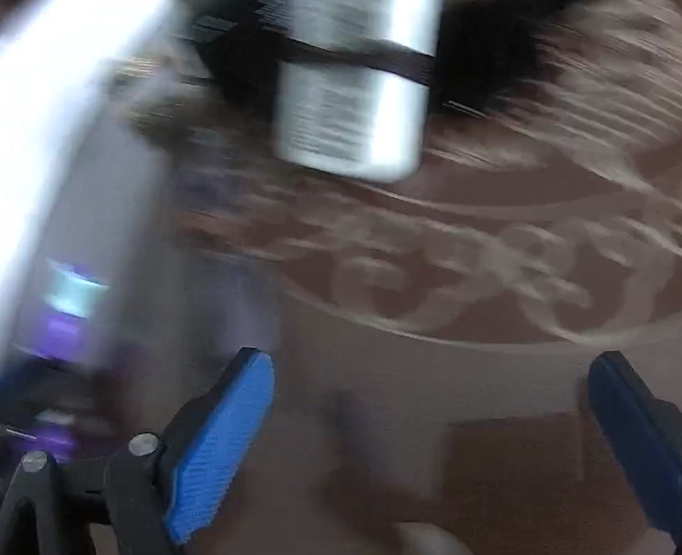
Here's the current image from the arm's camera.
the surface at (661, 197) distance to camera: 5 in
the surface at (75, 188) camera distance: 10 in
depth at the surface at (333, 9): 6 in
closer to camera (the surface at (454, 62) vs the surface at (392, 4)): the surface at (392, 4)
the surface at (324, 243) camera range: 7 in
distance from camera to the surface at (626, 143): 5 in
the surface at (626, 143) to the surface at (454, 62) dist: 3 in
